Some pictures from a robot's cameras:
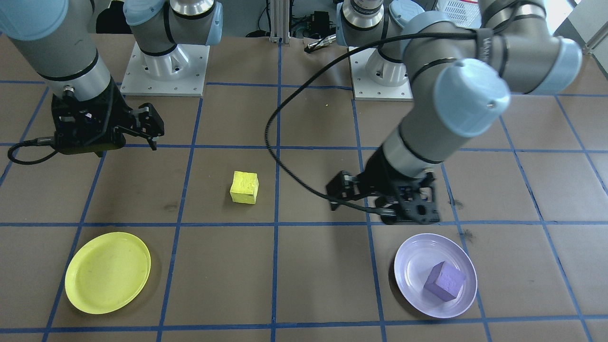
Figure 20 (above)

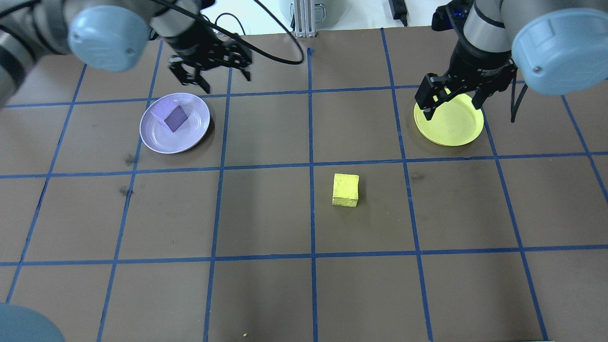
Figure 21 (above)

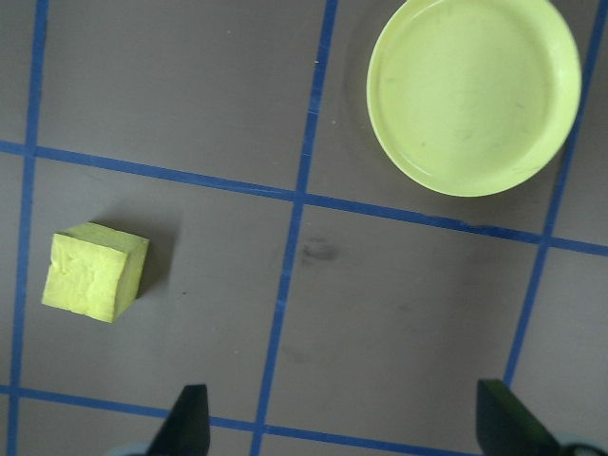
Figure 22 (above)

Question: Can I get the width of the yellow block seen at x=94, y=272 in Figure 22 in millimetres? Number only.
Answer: 79

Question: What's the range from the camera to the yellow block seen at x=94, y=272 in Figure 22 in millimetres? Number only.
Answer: 354

